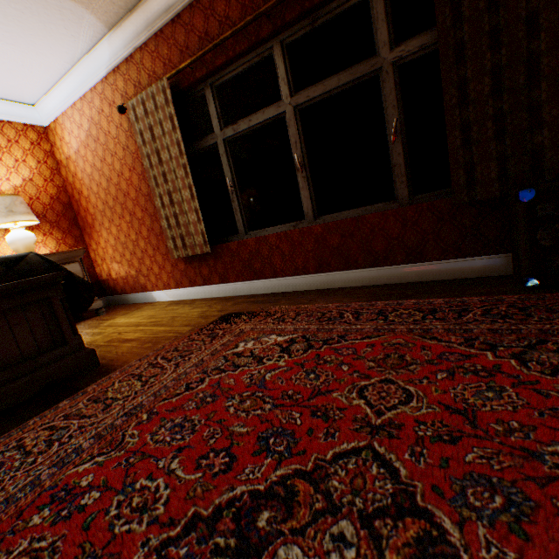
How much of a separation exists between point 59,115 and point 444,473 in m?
5.81

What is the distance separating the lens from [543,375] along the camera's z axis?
3.17ft

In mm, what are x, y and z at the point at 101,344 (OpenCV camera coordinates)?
(-1685, 617, 2650)

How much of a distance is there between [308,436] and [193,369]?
2.94 feet

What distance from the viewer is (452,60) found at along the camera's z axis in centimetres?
187

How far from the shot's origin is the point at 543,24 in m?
1.62

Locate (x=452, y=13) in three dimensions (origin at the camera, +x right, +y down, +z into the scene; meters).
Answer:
(1.11, -1.71, 1.80)

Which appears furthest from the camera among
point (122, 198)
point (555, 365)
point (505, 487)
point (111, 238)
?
point (111, 238)

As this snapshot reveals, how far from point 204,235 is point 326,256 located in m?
1.47

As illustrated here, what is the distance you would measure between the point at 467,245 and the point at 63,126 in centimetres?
548

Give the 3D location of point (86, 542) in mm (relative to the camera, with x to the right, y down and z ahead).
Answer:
(-518, 708, 752)

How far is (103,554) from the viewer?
0.70 m

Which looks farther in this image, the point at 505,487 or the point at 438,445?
the point at 438,445

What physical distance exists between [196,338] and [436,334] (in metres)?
1.65

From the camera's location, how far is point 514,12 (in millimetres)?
1680

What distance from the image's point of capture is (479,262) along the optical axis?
2180mm

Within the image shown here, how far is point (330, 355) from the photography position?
145 cm

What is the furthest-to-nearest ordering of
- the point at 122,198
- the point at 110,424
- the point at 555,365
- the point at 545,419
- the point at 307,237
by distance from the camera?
the point at 122,198, the point at 307,237, the point at 110,424, the point at 555,365, the point at 545,419

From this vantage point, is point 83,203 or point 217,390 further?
point 83,203

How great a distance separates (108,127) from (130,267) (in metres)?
1.94

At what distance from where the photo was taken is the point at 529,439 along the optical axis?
2.49 feet

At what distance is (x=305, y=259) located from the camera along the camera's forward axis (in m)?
2.89

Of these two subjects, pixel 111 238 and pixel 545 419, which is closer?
pixel 545 419
